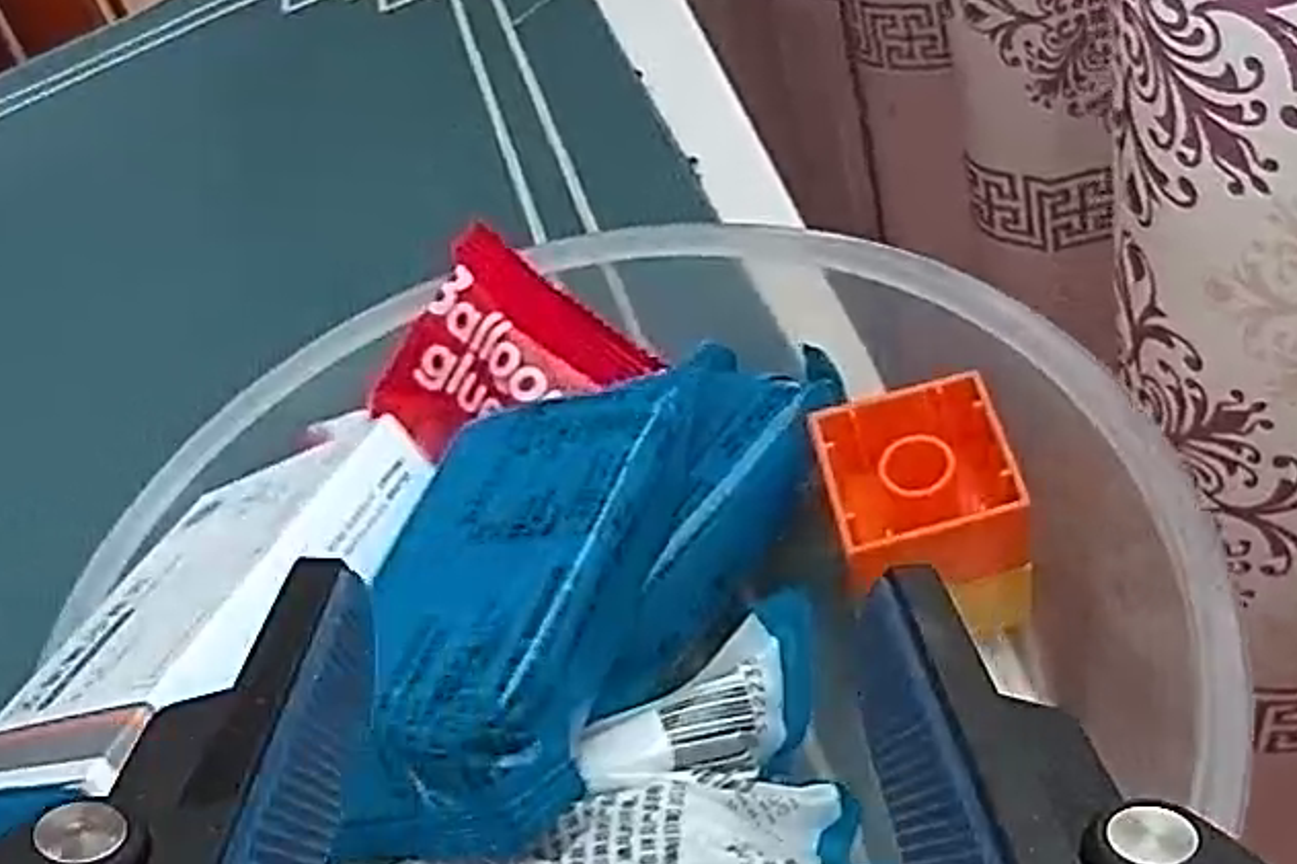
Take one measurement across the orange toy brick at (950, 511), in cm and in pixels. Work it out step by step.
Physical size: about 3.2 cm
Opposite edges: (838, 540), (1025, 492)
Size in pixels = sqrt((1025 - 838)^2 + (540 - 492)^2) = 193 px
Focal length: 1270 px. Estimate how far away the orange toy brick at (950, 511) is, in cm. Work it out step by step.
Distance = focal length * physical size / size in pixels = 1270 * 3.2 / 193 = 21.1 cm
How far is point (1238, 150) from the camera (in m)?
0.251
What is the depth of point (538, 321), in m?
0.255
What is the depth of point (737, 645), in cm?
19.3
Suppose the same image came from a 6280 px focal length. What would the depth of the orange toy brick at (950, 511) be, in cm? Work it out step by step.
Distance = focal length * physical size / size in pixels = 6280 * 3.2 / 193 = 104.1 cm
